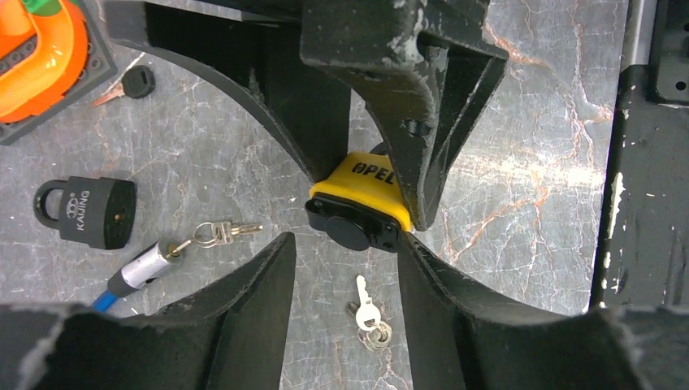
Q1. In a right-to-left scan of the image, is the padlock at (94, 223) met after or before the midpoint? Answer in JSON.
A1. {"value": "after"}

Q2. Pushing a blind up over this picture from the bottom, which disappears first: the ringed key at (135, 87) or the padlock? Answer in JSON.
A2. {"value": "the padlock"}

